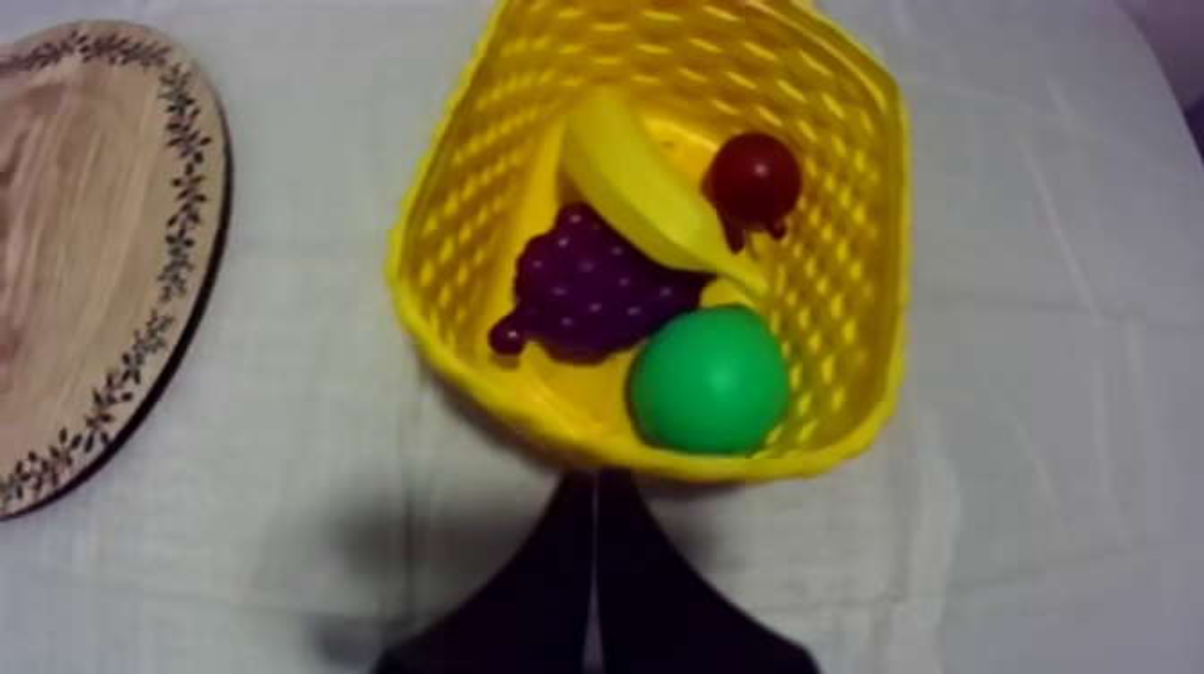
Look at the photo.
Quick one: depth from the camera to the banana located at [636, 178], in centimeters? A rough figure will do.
26 centimeters

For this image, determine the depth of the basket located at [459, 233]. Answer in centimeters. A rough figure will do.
26 centimeters

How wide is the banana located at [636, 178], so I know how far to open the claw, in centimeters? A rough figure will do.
3 centimeters

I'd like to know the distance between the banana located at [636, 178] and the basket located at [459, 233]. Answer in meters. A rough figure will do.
0.07 meters

